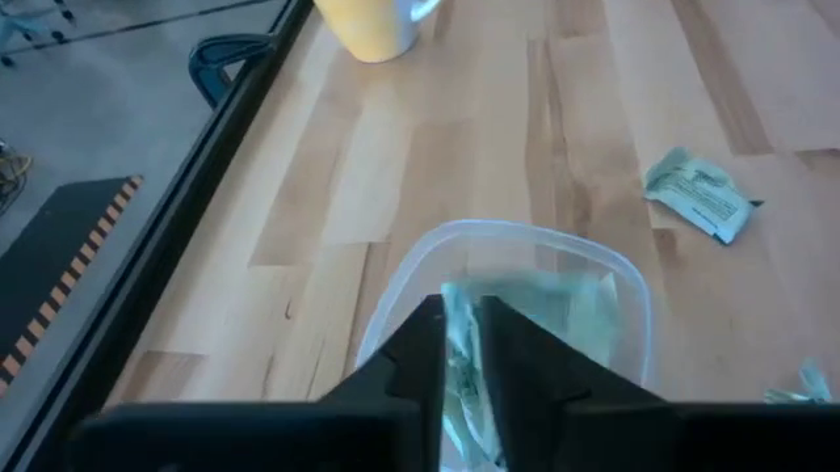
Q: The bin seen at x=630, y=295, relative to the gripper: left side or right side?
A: It's right for the bin seen at x=630, y=295.
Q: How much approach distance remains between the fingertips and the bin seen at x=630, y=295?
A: Roughly 69 mm.
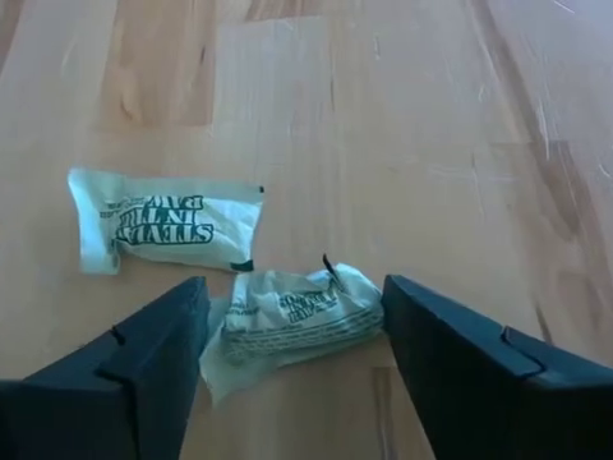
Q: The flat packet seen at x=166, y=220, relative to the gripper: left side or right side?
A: It's left for the flat packet seen at x=166, y=220.
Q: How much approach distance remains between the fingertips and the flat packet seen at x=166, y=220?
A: Roughly 13 mm.
